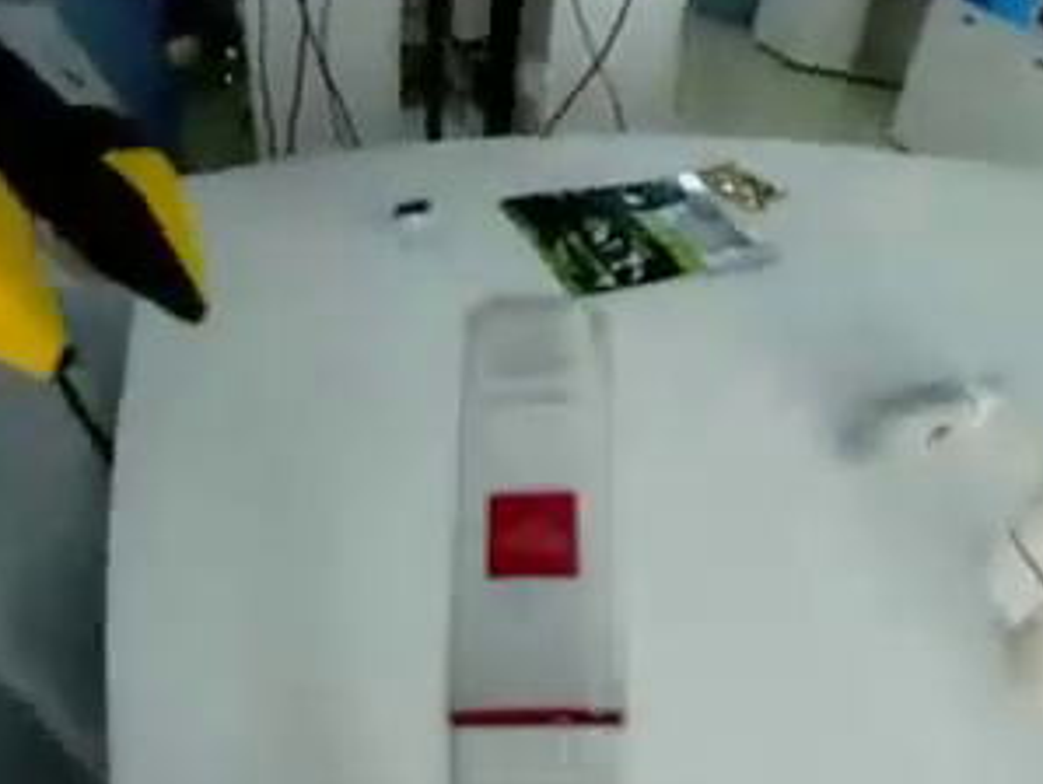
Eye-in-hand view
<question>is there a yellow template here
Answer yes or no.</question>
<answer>No</answer>
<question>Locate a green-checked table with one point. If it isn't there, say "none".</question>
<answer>none</answer>
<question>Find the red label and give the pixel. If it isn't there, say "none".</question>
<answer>(533, 551)</answer>
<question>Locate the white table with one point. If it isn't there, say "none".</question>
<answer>(764, 722)</answer>
